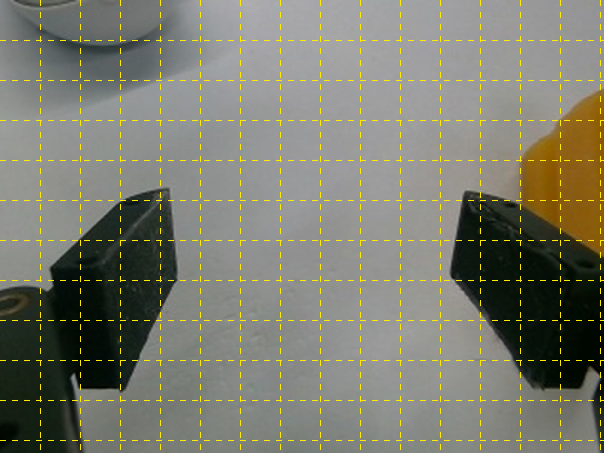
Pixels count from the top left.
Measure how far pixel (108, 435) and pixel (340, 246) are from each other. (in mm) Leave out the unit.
110
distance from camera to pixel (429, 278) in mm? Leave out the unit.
177
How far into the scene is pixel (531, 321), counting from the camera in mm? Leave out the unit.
82
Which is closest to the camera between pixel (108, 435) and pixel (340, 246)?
pixel (108, 435)
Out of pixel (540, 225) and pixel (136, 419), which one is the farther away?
pixel (136, 419)
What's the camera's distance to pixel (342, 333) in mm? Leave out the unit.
160
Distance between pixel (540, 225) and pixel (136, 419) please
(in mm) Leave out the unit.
134
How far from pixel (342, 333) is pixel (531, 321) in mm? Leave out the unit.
87
